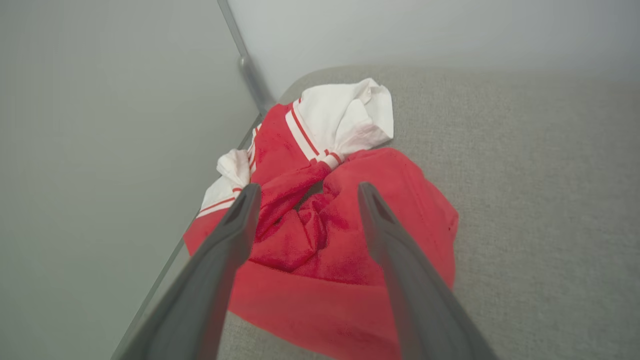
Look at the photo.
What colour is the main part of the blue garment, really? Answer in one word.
Red
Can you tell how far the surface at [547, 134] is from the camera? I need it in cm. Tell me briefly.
23.1 centimeters, roughly.
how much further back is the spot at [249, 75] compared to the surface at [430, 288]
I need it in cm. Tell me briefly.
About 59.0 centimeters.
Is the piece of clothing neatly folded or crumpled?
It is crumpled in a loose heap.
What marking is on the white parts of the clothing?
Thin red stripes
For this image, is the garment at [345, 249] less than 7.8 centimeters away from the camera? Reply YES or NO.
NO
